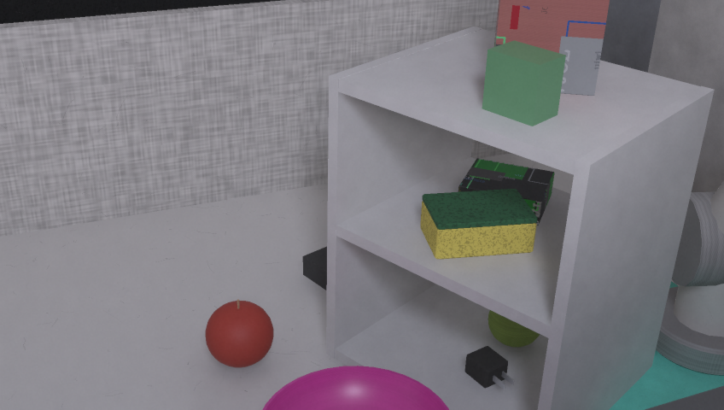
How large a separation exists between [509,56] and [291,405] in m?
0.399

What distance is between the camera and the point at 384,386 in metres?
0.905

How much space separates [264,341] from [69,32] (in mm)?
482

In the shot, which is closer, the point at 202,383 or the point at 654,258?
the point at 654,258

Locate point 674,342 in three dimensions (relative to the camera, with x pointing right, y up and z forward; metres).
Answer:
(0.346, -0.152, 0.985)

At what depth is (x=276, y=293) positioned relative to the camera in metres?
1.103

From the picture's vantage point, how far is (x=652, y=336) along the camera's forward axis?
3.134 feet

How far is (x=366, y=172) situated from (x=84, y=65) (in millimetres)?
454

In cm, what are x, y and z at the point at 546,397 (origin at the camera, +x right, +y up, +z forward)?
(16.5, -17.2, 79.3)

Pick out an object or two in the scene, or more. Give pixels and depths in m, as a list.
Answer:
- block (523, 82): 0.739 m

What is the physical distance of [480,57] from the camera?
90.4 centimetres

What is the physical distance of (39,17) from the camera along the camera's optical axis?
3589 mm

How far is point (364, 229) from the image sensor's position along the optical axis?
904 mm

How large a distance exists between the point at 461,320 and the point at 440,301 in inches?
1.71

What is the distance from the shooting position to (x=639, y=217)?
0.803 meters

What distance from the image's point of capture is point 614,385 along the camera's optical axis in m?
0.912

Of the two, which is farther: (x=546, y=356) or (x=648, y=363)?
(x=648, y=363)

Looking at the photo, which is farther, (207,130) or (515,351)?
(207,130)
